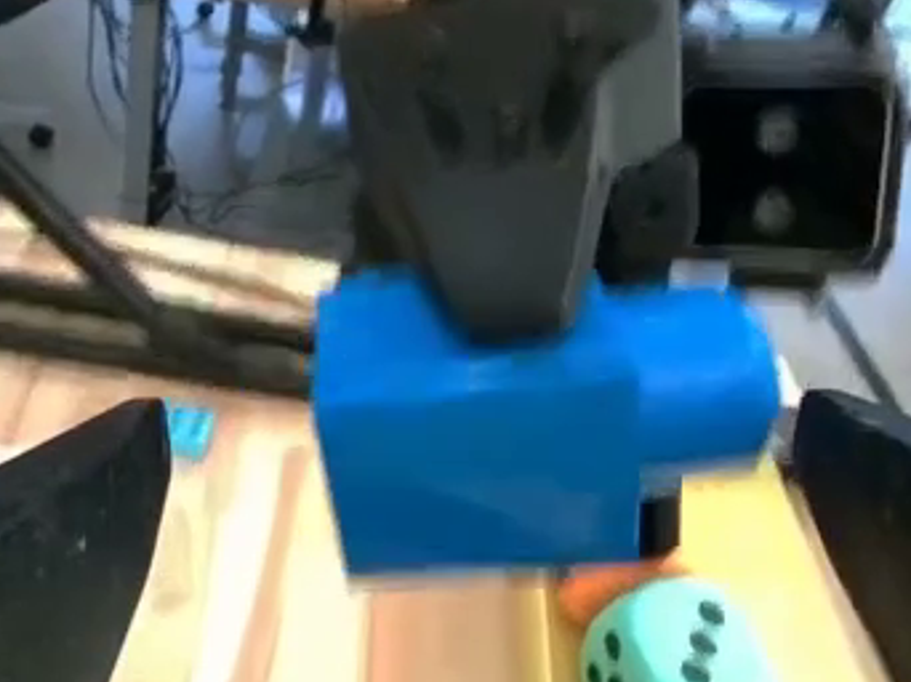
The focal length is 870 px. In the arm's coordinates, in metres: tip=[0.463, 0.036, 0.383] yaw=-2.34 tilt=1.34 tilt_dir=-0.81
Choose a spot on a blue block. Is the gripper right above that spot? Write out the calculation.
Blue block: at (499, 448)
Going straight down, the gripper lands at: (504, 443)
Gap right in the image: about -0.003 m
Gap up in the image: about -0.010 m
Image right, in the arm's axes = (cos(yaw), sin(yaw)) = (cos(-2.34), sin(-2.34)) = (-0.696, -0.718)
Image up, in the arm's axes = (-sin(yaw), cos(yaw)) = (0.718, -0.696)
Move = gap right * image right + gap up * image up = -0.003 * (-0.696, -0.718) + (-0.010) * (0.718, -0.696) = (-0.005, 0.009) m
New position = tip + move = (0.463, 0.036) + (-0.005, 0.009) = (0.458, 0.045) m
Length of the move = sqrt((-0.005)^2 + 0.009^2) = 0.010 m
Lined up (within 0.02 m)? 0.010 < 0.02, so yes
